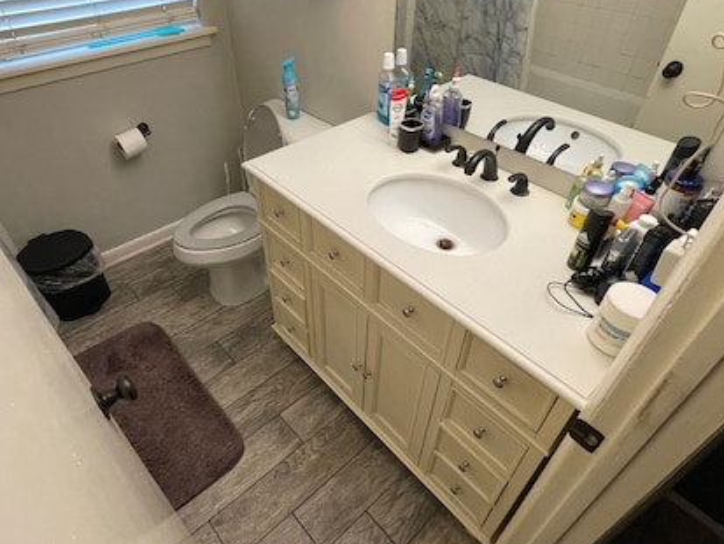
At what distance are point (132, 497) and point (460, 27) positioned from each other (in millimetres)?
1381

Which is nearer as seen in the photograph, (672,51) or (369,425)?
(672,51)

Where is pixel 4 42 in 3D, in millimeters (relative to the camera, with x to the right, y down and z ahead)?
(-1283, -820, 1543)

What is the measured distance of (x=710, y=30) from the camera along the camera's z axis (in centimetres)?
91

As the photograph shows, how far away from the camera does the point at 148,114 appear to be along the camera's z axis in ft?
6.42

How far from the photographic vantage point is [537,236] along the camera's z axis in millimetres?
1105

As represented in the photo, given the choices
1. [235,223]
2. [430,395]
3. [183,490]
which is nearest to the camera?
[430,395]

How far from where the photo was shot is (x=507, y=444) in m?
1.02

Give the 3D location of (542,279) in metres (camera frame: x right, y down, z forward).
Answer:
(0.38, 0.02, 0.99)

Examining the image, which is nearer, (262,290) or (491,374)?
(491,374)

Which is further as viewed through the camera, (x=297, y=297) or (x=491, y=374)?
(x=297, y=297)

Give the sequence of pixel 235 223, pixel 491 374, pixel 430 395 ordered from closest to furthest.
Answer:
pixel 491 374
pixel 430 395
pixel 235 223

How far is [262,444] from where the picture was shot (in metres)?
1.54

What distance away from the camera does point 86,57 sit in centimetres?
168

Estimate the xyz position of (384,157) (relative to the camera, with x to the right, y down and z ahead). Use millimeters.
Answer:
(65, -345, 1361)

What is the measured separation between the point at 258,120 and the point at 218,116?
348mm

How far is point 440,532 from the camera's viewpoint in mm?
1376

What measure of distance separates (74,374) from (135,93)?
62.0 inches

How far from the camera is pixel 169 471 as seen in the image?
1465 millimetres

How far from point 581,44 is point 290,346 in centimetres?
135

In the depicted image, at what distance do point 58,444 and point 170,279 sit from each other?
6.01ft

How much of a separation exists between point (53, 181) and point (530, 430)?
1986 mm

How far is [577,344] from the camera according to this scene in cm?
87
